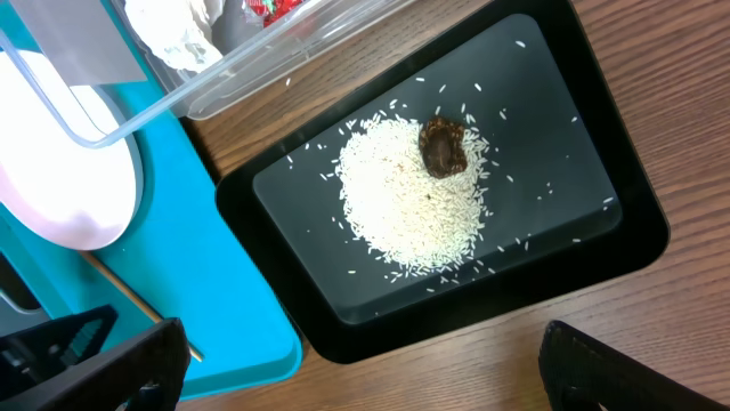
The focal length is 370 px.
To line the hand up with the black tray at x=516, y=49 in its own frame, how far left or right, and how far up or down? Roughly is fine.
10 centimetres right and 6 centimetres up

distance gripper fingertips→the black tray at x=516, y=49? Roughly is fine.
roughly 22 centimetres

